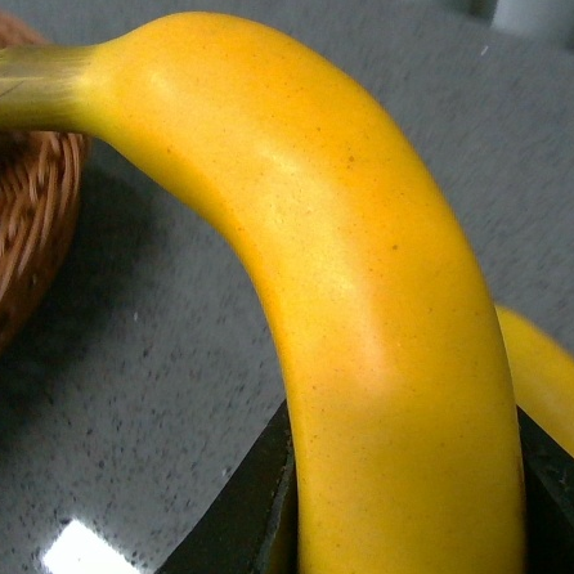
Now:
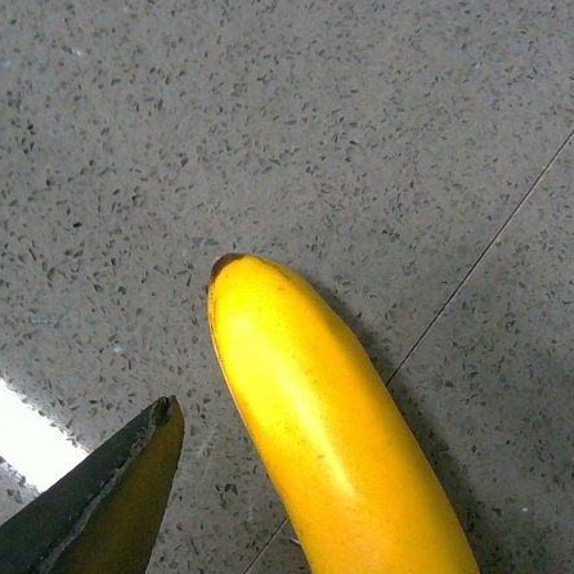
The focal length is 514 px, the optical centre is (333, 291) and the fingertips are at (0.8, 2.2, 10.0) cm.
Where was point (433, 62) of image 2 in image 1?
[538, 177]
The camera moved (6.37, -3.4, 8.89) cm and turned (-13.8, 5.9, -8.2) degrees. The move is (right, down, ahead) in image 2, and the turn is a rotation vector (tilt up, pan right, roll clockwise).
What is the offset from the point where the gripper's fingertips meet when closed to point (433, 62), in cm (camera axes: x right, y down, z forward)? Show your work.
Same point in image 1: (538, 177)
Lens distortion: small
Without the rotation = (538, 177) rotated by (13.8, -5.9, 8.2) degrees = (516, 74)
Shift in x = 516 - 433 = 83 px
Pixels from centre = 516 - 333 = 183 px
Depth = (focal length * move right - pixels from centre * move ahead) / shift = (514 * 6.37 - 183 * 8.89) / 83 = (3274.18 - 1626.87) / 83 = 1647.31 / 83 = 19.8 cm
Right of the camera = (x - centre x) * depth / focal length = (433 - 333) * 19.8 / 514 = 3.9 cm
Down from the camera = (y - centre y) * depth / focal length = (62 - 291) * 19.8 / 514 = -8.8 cm
From the fingertips = (right, down, depth) - fingertips = (3.9, -8.8, 19.8) - (0.8, 2.2, 10.0) = (3.1, -11.0, 9.8) cm
Between the fingers? no
